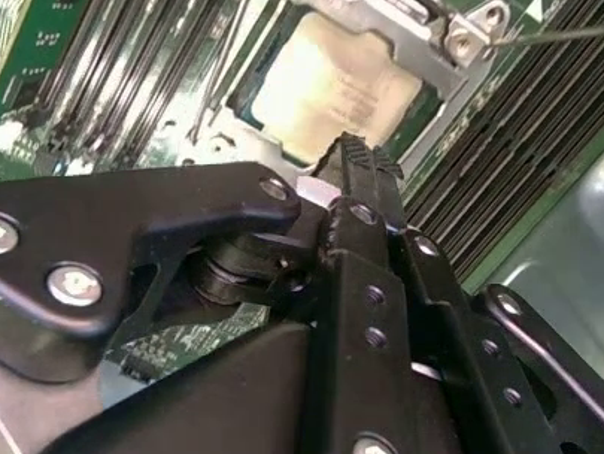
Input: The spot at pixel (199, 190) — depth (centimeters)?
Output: 10.0 cm
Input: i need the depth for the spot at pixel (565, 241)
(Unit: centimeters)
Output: 20.1 cm
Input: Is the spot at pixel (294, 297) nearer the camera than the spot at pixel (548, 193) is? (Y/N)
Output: Y
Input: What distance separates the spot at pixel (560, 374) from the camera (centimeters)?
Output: 10.5 cm
